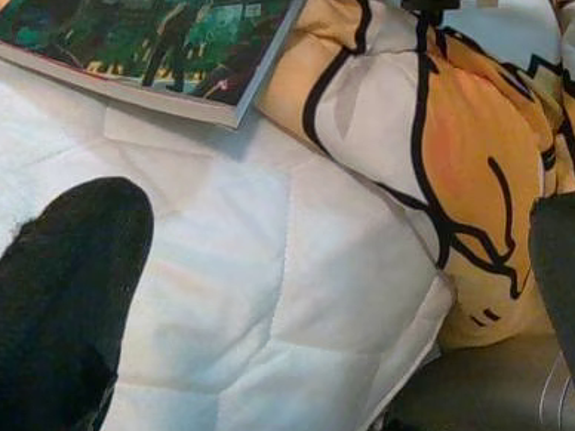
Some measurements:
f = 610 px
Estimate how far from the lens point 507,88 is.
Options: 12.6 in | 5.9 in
12.6 in
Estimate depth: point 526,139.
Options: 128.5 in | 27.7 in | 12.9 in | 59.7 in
12.9 in
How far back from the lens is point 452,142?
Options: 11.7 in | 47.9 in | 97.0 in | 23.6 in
11.7 in
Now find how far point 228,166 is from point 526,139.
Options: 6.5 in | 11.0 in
6.5 in
